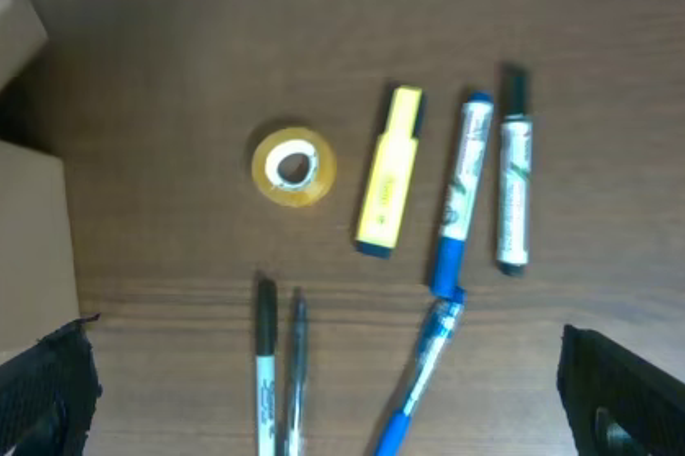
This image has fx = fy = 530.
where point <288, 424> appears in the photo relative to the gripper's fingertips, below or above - Below.
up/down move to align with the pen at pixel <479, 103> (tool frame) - Down 43 mm.
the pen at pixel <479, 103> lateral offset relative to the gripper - Right 98 mm.
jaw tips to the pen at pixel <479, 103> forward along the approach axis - 271 mm.
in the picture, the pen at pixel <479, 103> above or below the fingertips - Above.
